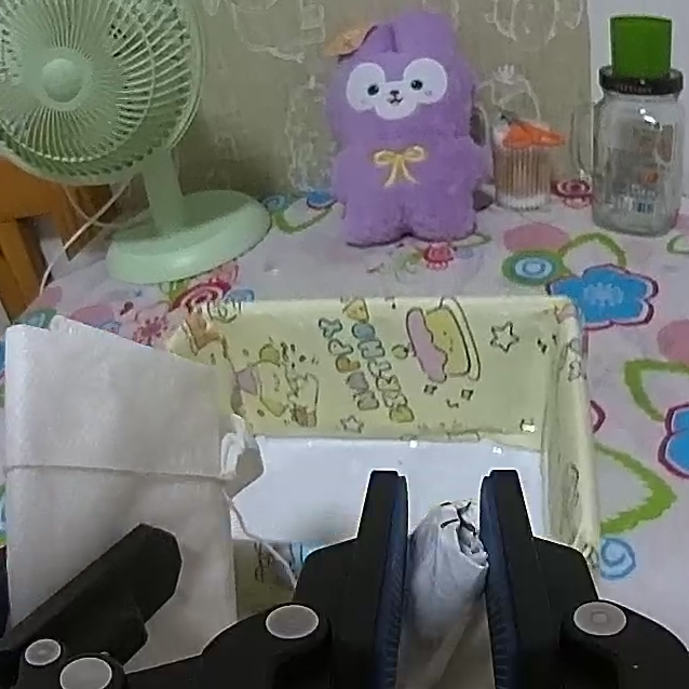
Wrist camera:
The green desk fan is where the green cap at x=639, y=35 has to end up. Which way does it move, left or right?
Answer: Left
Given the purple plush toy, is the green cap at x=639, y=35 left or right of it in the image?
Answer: Right
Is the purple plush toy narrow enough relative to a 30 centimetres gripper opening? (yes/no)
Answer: Yes
